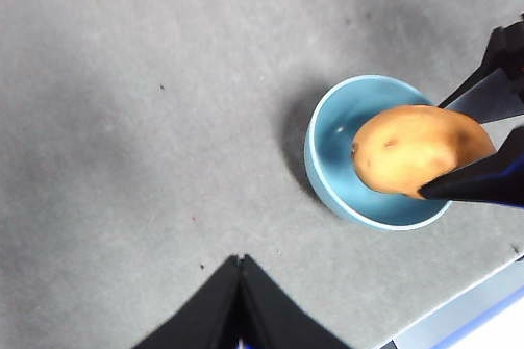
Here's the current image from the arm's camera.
Operator: Depth to the blue bowl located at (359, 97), please.
A) 0.372 meters
B) 0.735 meters
Robot: A)
Operator: Looking at this photo, what's the depth of the potato?
A) 0.494 meters
B) 0.280 meters
Robot: B)
Operator: If you want to line up with the blue bowl, is it a left or a right move?
A) left
B) right
Robot: B)
Operator: In which direction and by how much should the end effector translate sideways to align with the potato?
A) left: 0.099 meters
B) right: 0.099 meters
Robot: B)
